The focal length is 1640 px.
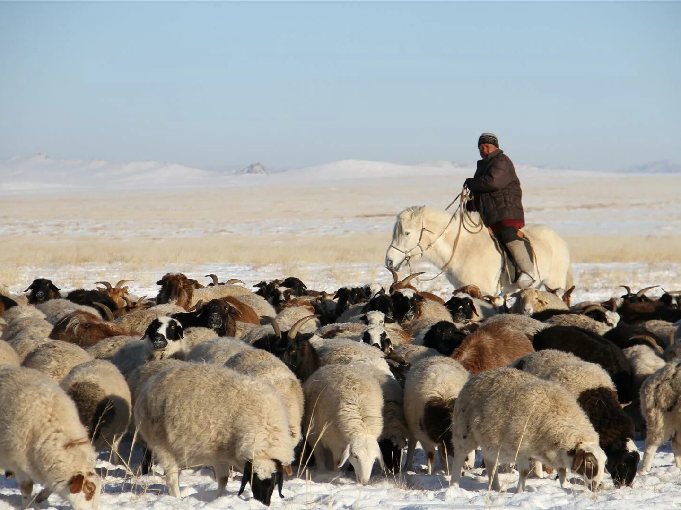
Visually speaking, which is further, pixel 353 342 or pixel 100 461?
pixel 353 342

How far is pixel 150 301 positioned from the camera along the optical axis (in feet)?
86.9

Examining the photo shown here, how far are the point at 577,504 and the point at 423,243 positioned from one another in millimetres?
14902

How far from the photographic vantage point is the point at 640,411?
1565 cm

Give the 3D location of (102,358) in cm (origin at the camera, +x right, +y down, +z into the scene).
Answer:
(-244, 106, 1682)

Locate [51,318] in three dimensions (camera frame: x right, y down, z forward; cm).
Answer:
(-381, 85, 2161)

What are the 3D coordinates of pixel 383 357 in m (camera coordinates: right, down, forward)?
(0.41, 0.99, 15.80)

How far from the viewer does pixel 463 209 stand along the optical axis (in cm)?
2597

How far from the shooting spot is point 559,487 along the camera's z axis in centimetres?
1247

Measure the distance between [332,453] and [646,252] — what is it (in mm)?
44789

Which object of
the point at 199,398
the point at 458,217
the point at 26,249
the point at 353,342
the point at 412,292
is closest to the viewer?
the point at 199,398

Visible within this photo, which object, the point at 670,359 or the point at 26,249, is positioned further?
the point at 26,249

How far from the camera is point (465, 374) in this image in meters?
14.5

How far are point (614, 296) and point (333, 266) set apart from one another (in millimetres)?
16931

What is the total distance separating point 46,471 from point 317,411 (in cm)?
359

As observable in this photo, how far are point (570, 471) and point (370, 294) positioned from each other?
12805 mm

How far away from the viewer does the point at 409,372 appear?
47.8 feet

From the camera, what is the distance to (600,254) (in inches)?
2258

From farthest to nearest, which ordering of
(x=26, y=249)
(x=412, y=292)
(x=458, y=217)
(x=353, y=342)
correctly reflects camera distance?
(x=26, y=249), (x=458, y=217), (x=412, y=292), (x=353, y=342)

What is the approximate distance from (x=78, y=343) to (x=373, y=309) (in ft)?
14.8

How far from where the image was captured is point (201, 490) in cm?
1211

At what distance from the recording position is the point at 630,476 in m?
12.4

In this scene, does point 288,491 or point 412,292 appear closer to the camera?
point 288,491
